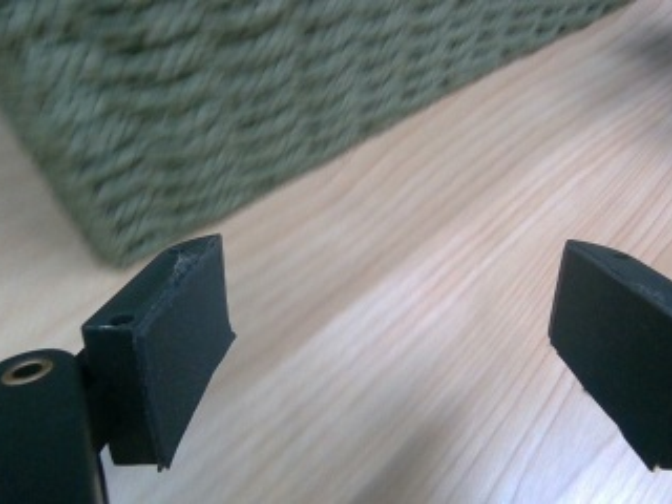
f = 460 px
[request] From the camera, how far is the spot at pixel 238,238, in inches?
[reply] Somewhere near 6.3 inches.
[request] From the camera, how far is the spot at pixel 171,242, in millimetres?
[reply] Looks like 154 millimetres.
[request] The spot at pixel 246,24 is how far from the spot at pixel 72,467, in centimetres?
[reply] Approximately 10.7 centimetres.
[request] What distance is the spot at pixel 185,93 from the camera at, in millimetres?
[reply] Roughly 119 millimetres.
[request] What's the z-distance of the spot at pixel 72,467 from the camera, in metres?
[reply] 0.048 metres, roughly.
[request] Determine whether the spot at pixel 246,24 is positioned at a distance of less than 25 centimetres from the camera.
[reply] Yes.
